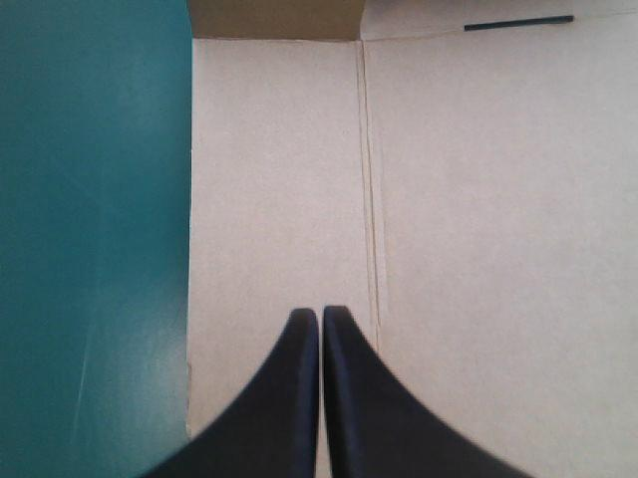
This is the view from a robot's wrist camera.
Query: The teal-green cover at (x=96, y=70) — how much sideways and how much up or down to line up (centimeters)?
Result: Left by 13.4 cm and up by 4.7 cm
Query: What distance along the pointing axis separates the jaws from the teal-green cover (centimeters)?
Result: 21.8 cm
